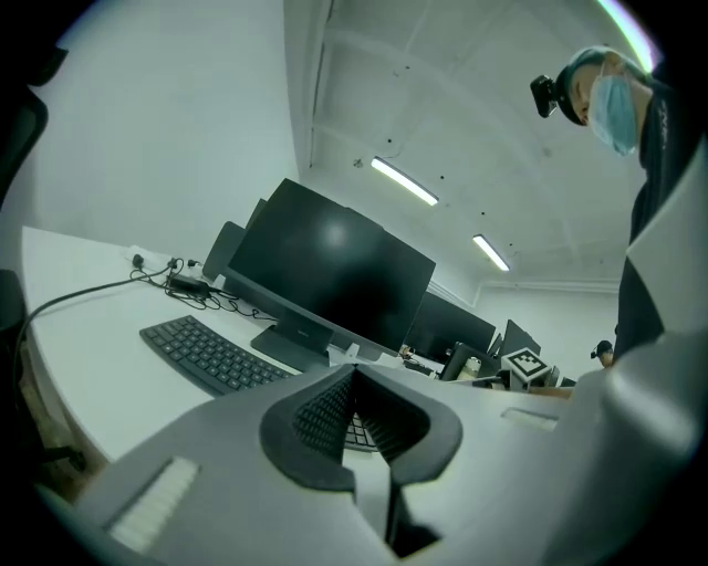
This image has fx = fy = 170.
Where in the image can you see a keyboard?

(205,352)

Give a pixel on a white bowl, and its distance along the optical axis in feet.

I can't see the white bowl here.

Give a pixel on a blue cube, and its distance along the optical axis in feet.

I don't see the blue cube anywhere in the frame.

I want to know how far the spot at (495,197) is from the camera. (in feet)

7.2 feet.

